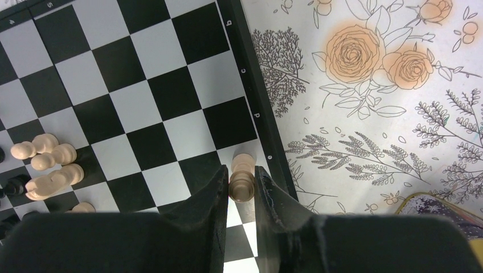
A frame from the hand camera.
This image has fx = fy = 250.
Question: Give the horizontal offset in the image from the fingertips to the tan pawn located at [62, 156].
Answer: 135 mm to the left

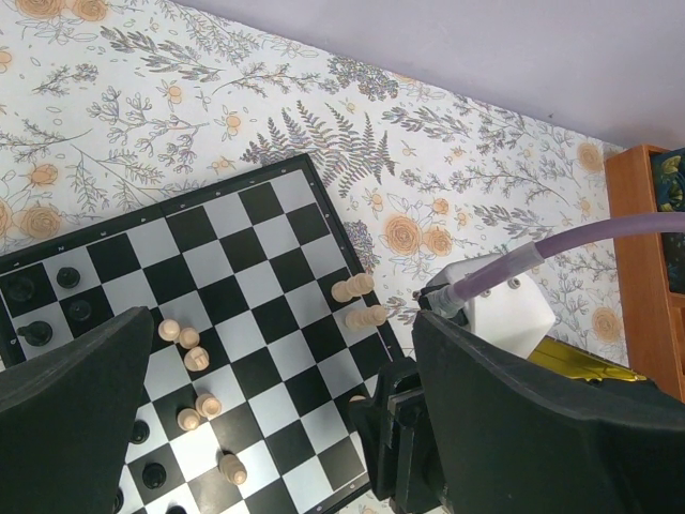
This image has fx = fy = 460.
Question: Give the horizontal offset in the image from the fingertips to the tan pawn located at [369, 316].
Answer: 62 mm to the right

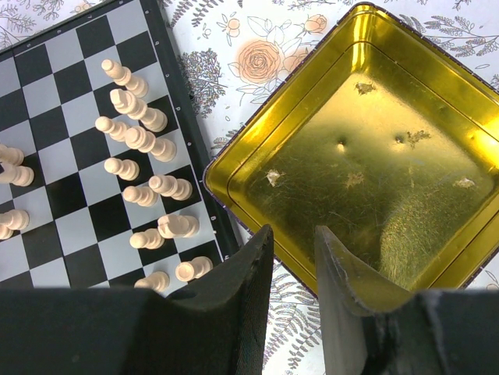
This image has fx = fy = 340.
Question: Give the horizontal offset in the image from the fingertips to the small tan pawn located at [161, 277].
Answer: 103 mm to the left

